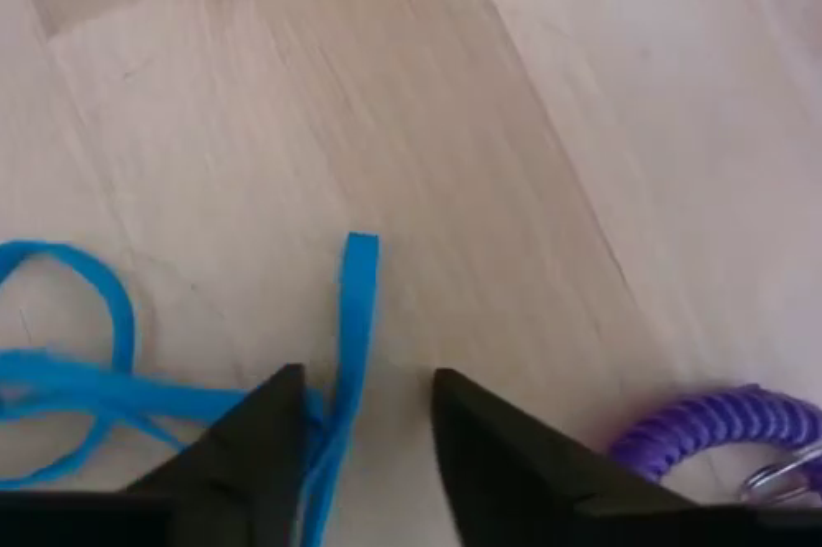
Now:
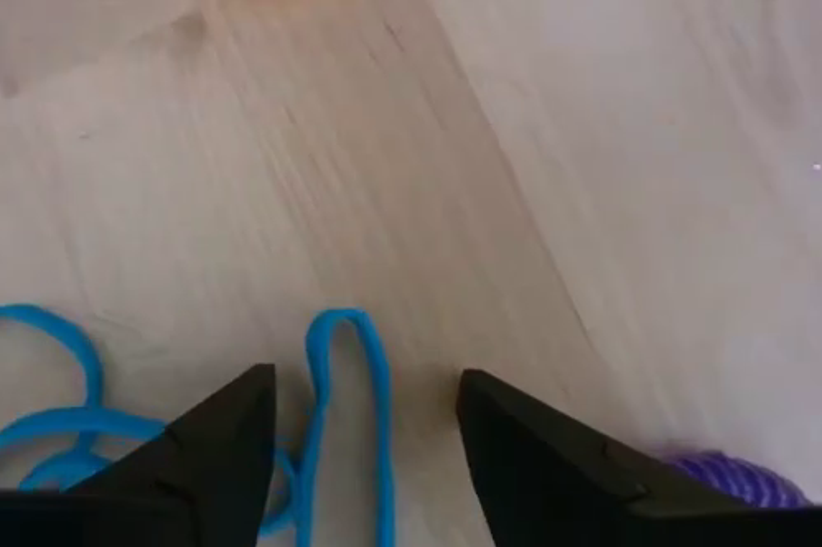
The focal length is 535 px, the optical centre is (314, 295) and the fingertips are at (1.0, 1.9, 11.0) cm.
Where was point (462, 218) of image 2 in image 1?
[493, 152]
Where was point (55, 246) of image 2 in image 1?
[92, 182]
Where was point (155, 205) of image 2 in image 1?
[190, 143]
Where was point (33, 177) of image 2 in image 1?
[72, 115]
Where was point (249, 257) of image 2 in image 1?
[282, 192]
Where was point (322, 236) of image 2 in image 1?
[353, 169]
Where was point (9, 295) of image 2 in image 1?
[47, 229]
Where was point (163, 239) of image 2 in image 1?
[198, 177]
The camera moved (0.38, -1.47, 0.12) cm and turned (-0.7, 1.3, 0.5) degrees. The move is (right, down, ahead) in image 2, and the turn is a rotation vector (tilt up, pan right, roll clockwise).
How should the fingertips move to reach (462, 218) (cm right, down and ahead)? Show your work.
Same point in image 1: (493, 152)
Lens distortion: small
With the camera's turn undone = (493, 152) rotated by (0.7, -1.3, -0.5) degrees = (479, 145)
Shift in y = 145 - 218 = -73 px
Pixels from centre = 145 - 295 = -150 px
Depth = (focal length * move down - pixels from centre * move ahead) / shift = (535 * (-1.47) - (-150) * 0.12) / (-73) = (-786.45 - (-18)) / (-73) = -768.45 / (-73) = 10.5 cm
Right of the camera = (x - centre x) * depth / focal length = (462 - 314) * 10.5 / 535 = 2.9 cm
Down from the camera = (y - centre y) * depth / focal length = (218 - 295) * 10.5 / 535 = -1.5 cm
Offset = (right, down, depth) - fingertips = (2.9, -1.5, 10.5) - (1.0, 1.9, 11.0) = (1.9, -3.4, -0.5) cm
Between the fingers? no
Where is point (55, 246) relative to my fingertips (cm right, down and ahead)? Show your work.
Same point in image 1: (92, 182)
Lens distortion: small
With the camera's turn undone = (92, 182) rotated by (0.7, -1.3, -0.5) degrees = (76, 176)
Shift in y = 176 - 246 = -70 px
Pixels from centre = 176 - 295 = -119 px
Depth = (focal length * move down - pixels from centre * move ahead) / shift = (535 * (-1.47) - (-119) * 0.12) / (-70) = (-786.45 - (-14.28)) / (-70) = -772.17 / (-70) = 11.0 cm
Right of the camera = (x - centre x) * depth / focal length = (55 - 314) * 11.0 / 535 = -5.3 cm
Down from the camera = (y - centre y) * depth / focal length = (246 - 295) * 11.0 / 535 = -1.0 cm
Offset = (right, down, depth) - fingertips = (-5.3, -1.0, 11.0) - (1.0, 1.9, 11.0) = (-6.3, -2.9, 0.0) cm
Between the fingers? no
